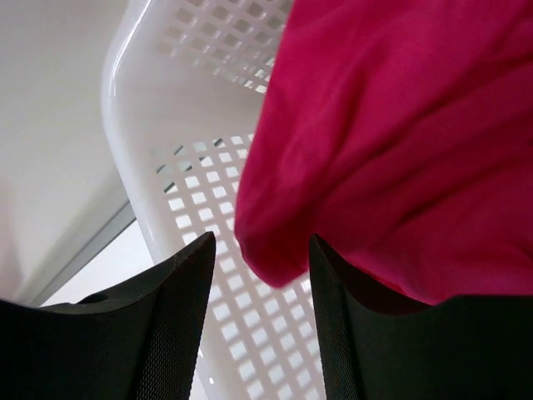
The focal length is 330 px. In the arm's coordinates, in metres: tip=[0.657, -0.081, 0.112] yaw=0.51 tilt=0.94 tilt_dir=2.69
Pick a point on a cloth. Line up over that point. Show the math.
Cloth: at (391, 150)
Where the gripper would land: (280, 233)
Offset right in the image: about 0.050 m
Offset up in the image: about 0.041 m
Image right, in the arm's axes = (cos(yaw), sin(yaw)) = (cos(0.51), sin(0.51)) = (0.873, 0.488)
Image up, in the arm's axes = (-sin(yaw), cos(yaw)) = (-0.488, 0.873)
Move = offset right * image right + offset up * image up = 0.050 * (0.873, 0.488) + 0.041 * (-0.488, 0.873) = (0.024, 0.060) m
Target = tip + move = (0.657, -0.081) + (0.024, 0.060) = (0.681, -0.021) m
Distance to move = sqrt(0.024^2 + 0.060^2) = 0.065 m
Already lined up (within 0.02 m)? 0.065 >= 0.02, so no
